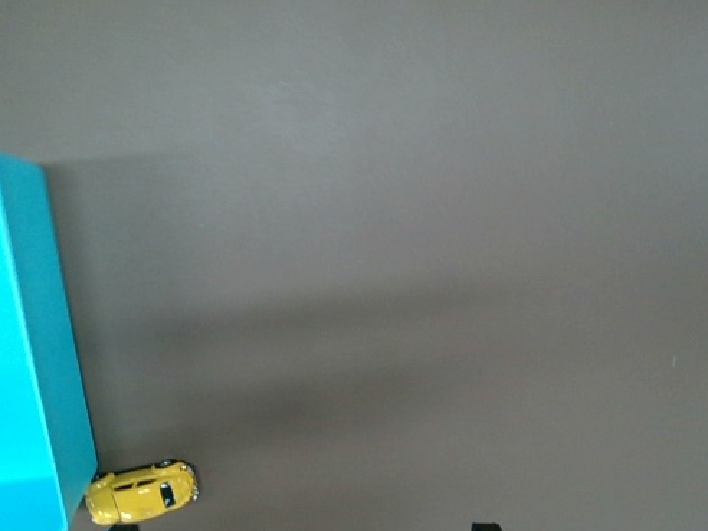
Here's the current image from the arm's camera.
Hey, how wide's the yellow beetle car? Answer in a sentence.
It's about 2.0 inches across.

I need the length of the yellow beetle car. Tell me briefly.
4.2 inches end to end.

